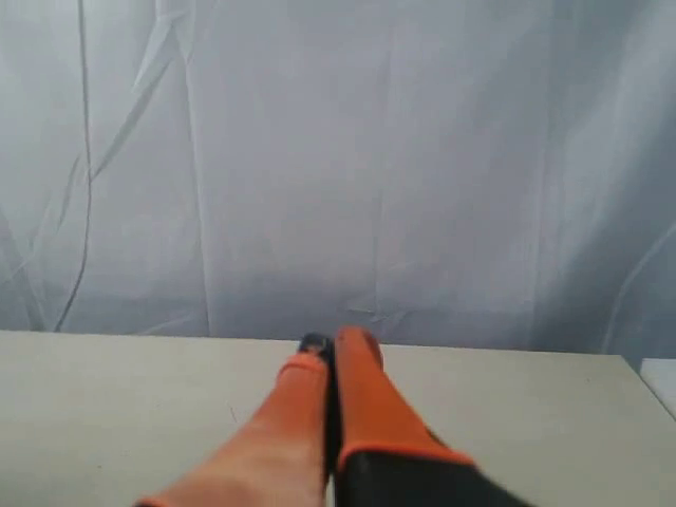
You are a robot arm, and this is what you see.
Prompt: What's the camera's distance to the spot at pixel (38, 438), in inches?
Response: 20.4 inches

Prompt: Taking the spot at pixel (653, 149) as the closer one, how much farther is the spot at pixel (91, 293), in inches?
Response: 4.1 inches

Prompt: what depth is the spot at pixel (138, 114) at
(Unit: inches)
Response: 25.5 inches

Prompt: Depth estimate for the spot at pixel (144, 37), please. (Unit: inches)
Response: 24.0 inches

